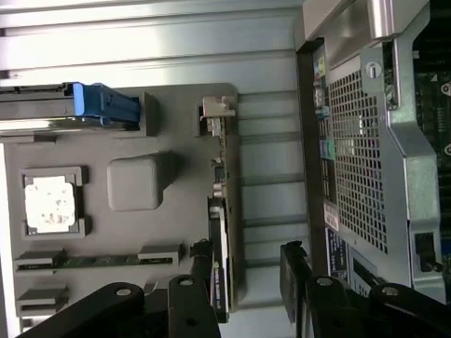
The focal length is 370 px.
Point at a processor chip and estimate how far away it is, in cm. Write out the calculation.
Pixel: (51, 213)
Endpoints: (49, 177), (51, 232)
Size in the image = sqrt((51 - 49)**2 + (232 - 177)**2) = 55 px
Real size ~ 4.9 cm
Depth = focal length * real size / size in the image = 370 * 4.9 / 55 = 33.0 cm
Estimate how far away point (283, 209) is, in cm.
35.0
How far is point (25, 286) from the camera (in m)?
0.342
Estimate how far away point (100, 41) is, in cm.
34.6
